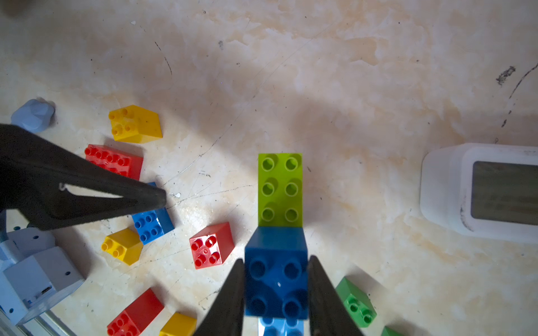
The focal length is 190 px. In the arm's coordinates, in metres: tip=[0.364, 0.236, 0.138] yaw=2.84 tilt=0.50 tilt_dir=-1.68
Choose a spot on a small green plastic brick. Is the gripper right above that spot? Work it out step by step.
Small green plastic brick: at (281, 167)
Where the gripper would land: (272, 272)
Offset right in the image ~ 0.002 m
Offset up in the image ~ 0.051 m
Image right, in the arm's axes = (cos(yaw), sin(yaw)) = (cos(2.84), sin(2.84)) = (-0.955, 0.297)
Image up, in the arm's axes = (-sin(yaw), cos(yaw)) = (-0.297, -0.955)
Move = offset right * image right + offset up * image up = 0.002 * (-0.955, 0.297) + 0.051 * (-0.297, -0.955) = (-0.017, -0.048) m
Target = tip + move = (0.364, 0.236) + (-0.017, -0.048) = (0.347, 0.188) m
Distance to move = sqrt((-0.017)**2 + (-0.048)**2) = 0.051 m
Lined up (within 0.02 m)? 0.051 >= 0.02, so no
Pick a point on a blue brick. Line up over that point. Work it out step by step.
Blue brick: at (275, 249)
Where the gripper would land: (272, 272)
Offset right in the image ~ 0.001 m
Offset up in the image ~ 0.013 m
Image right, in the arm's axes = (cos(yaw), sin(yaw)) = (cos(2.84), sin(2.84)) = (-0.955, 0.297)
Image up, in the arm's axes = (-sin(yaw), cos(yaw)) = (-0.297, -0.955)
Move = offset right * image right + offset up * image up = 0.001 * (-0.955, 0.297) + 0.013 * (-0.297, -0.955) = (-0.005, -0.012) m
Target = tip + move = (0.364, 0.236) + (-0.005, -0.012) = (0.359, 0.224) m
Distance to move = sqrt((-0.005)**2 + (-0.012)**2) = 0.013 m
Already lined up (within 0.02 m)? 0.013 < 0.02, so yes
